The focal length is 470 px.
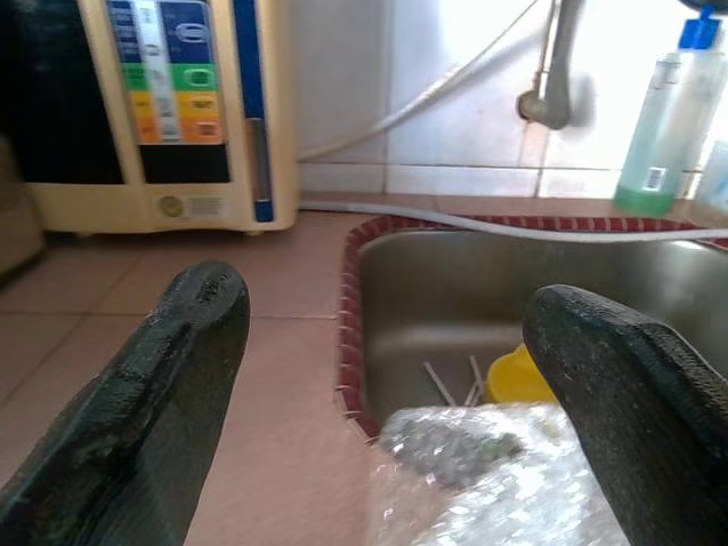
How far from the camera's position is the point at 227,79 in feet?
1.130

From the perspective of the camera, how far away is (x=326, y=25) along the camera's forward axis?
0.477 m

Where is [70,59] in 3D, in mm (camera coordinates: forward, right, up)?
(330, -211, 153)

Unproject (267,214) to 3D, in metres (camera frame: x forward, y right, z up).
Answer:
(0.400, -0.084, 0.051)

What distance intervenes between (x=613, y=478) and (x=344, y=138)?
1.627 ft

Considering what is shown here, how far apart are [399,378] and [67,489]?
457mm

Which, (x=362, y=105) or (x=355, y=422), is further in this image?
(x=362, y=105)

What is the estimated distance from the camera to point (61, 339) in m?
0.301

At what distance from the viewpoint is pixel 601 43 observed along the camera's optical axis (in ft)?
1.614

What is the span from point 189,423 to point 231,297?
1.01 inches

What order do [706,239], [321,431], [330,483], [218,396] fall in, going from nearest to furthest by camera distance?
[218,396] → [330,483] → [321,431] → [706,239]

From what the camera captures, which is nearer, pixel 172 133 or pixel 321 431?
pixel 321 431

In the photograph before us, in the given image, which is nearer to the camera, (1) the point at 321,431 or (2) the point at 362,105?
(1) the point at 321,431

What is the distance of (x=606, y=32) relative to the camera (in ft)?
1.599

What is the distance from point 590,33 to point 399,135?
0.227 metres

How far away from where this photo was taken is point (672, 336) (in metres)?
0.071

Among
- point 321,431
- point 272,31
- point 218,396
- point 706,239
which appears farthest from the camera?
point 706,239

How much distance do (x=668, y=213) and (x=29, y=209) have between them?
0.638 metres

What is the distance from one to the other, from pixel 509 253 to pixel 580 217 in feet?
0.315

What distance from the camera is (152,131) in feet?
1.172

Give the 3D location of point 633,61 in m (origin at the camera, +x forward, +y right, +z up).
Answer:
(0.502, 0.298, 0.233)

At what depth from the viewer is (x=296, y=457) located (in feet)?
0.744

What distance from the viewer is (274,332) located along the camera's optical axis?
31.6 cm
